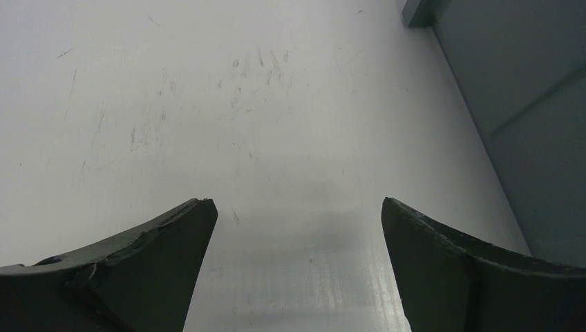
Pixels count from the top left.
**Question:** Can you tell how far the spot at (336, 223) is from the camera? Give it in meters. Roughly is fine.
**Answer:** 0.20 m

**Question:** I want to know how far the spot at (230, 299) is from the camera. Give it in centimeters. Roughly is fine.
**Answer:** 18 cm

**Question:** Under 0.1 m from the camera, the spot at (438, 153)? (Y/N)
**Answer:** N

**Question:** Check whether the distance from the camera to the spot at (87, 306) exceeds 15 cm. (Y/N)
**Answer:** N

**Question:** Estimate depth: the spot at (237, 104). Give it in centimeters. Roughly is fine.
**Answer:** 23 cm

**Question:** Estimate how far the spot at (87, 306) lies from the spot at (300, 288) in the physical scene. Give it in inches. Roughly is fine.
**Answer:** 5 in

